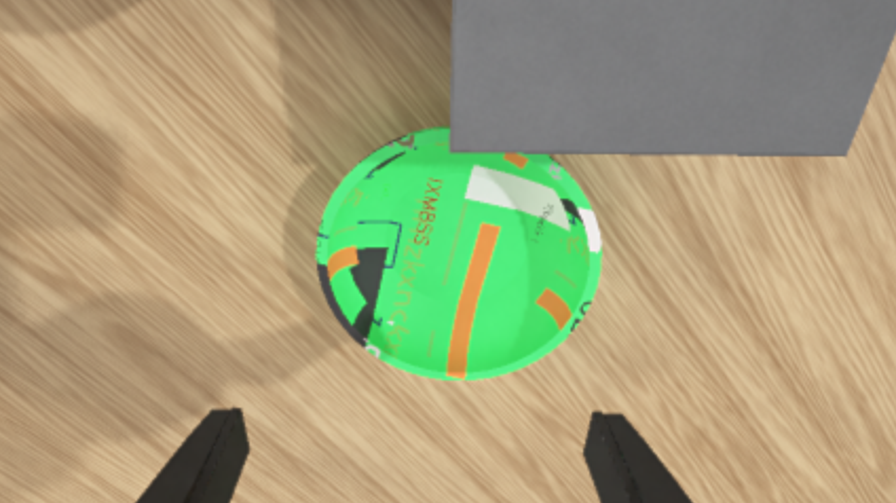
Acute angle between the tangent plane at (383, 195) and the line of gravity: 57 deg
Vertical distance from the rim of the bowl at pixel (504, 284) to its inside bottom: 0.024 m
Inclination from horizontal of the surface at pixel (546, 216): 35 deg
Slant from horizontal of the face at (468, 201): 0 deg
